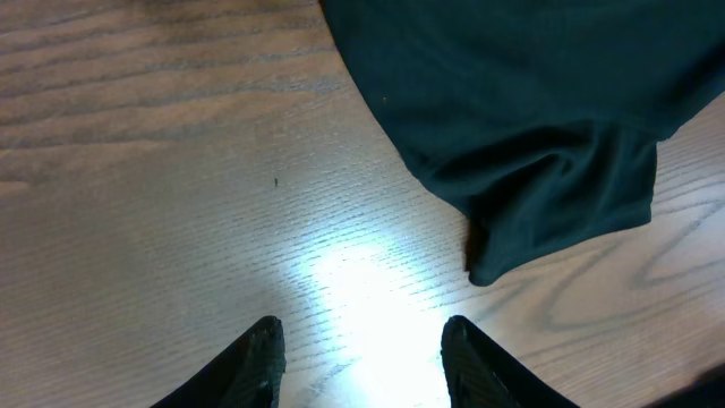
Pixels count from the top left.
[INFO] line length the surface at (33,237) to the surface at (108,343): 77 mm
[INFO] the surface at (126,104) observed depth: 196 mm
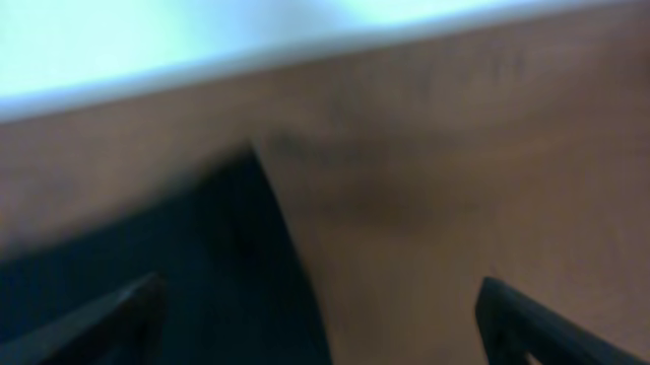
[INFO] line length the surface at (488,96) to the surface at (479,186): 78 mm
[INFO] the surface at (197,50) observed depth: 240 mm
